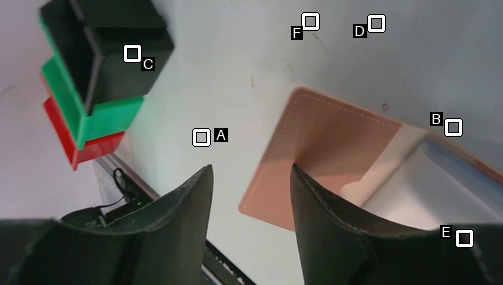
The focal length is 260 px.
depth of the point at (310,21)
165 mm.
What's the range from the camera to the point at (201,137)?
292 mm.
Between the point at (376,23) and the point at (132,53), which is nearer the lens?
The point at (376,23).
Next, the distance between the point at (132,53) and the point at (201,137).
109 mm.
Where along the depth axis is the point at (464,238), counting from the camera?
32 mm.
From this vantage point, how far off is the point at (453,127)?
130 mm.
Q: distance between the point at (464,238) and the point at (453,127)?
126 mm.
